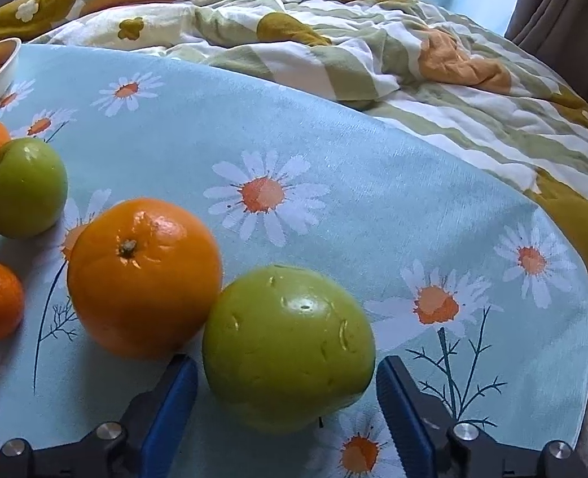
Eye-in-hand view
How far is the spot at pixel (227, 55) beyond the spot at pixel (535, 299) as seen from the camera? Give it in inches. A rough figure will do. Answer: approx. 11 in
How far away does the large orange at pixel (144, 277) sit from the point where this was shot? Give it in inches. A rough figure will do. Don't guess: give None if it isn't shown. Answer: approx. 4 in
